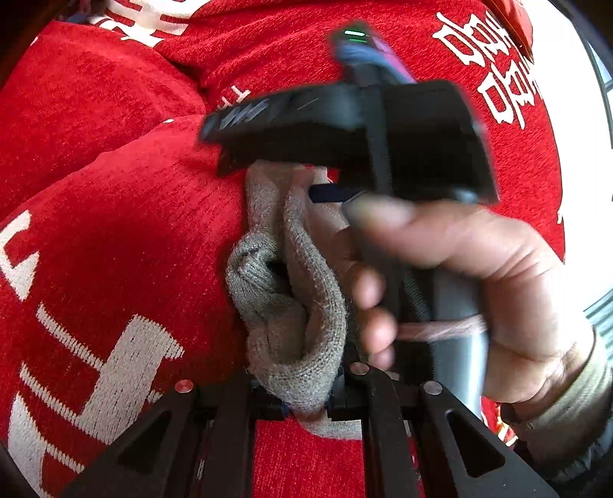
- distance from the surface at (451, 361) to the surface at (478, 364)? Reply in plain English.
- About 0.4 inches apart.
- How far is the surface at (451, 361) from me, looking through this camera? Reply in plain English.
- The camera is 2.7 inches from the surface at (451, 361).
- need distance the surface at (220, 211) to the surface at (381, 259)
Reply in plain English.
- They're about 4.1 inches apart.
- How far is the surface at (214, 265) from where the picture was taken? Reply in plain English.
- That's 4.6 inches.
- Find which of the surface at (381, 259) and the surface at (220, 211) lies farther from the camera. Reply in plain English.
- I'd go with the surface at (220, 211).
